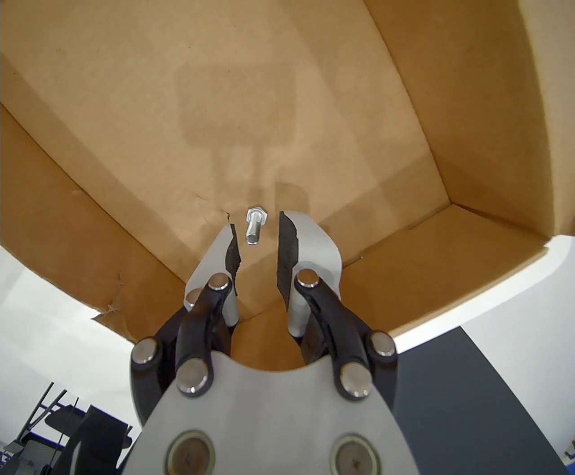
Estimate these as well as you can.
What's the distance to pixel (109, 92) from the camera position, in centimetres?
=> 12.1 centimetres
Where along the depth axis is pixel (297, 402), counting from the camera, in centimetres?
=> 5.2 centimetres
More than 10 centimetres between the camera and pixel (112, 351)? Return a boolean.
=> true
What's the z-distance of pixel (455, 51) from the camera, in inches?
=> 3.2 inches
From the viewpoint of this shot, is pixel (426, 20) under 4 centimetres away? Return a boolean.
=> false
